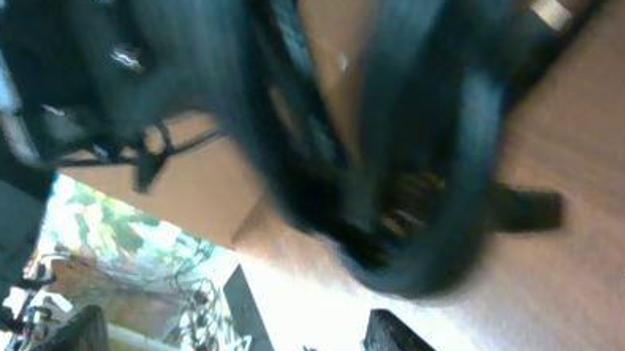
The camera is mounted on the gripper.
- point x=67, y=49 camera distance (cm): 15
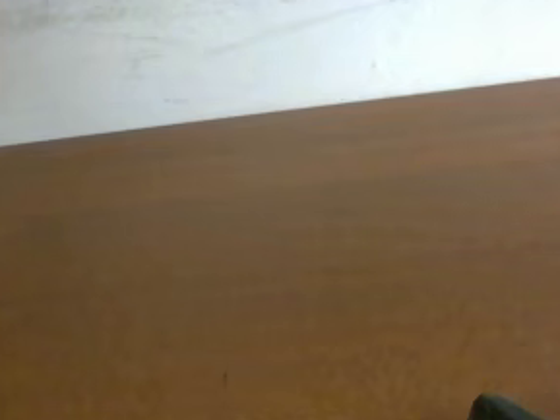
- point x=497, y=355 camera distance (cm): 34
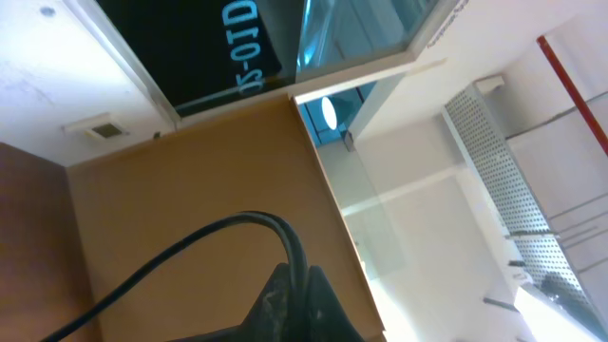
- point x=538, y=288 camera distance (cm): 186
